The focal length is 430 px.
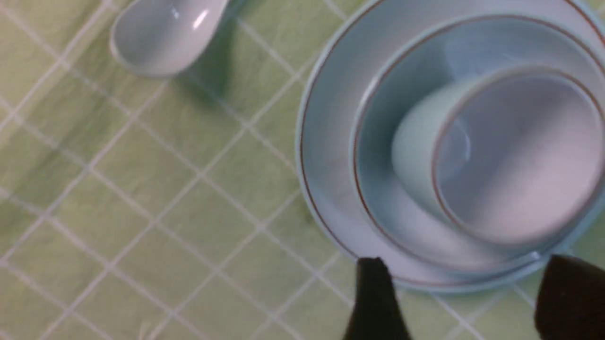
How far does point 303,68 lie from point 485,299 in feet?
0.613

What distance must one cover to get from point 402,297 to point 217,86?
173 mm

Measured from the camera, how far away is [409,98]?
0.227m

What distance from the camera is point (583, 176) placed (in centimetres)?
21.0

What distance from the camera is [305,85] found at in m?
0.239

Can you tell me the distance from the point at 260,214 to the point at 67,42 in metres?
0.138

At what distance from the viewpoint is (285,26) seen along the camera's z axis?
0.230 metres

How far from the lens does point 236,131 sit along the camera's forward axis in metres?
0.243

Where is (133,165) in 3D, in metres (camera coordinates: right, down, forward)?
(-0.100, -0.007, 0.244)

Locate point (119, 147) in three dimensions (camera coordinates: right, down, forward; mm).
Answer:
(-107, -17, 242)

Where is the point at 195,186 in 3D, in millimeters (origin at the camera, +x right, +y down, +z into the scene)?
(-67, 5, 249)

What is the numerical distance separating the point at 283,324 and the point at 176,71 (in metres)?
0.166

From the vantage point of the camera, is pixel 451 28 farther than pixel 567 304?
Yes

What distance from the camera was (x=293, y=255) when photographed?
26.3 cm

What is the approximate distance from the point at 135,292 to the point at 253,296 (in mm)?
71

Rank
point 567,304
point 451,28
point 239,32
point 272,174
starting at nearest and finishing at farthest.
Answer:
point 567,304, point 451,28, point 239,32, point 272,174

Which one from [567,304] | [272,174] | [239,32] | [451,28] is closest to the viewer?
[567,304]

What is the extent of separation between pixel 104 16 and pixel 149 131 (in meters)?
0.062

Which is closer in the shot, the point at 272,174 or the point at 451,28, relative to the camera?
the point at 451,28

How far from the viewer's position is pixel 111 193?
9.75 inches

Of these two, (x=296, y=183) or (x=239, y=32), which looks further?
(x=296, y=183)

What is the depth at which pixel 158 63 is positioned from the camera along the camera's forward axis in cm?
21.6

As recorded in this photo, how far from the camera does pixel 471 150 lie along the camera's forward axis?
0.799ft
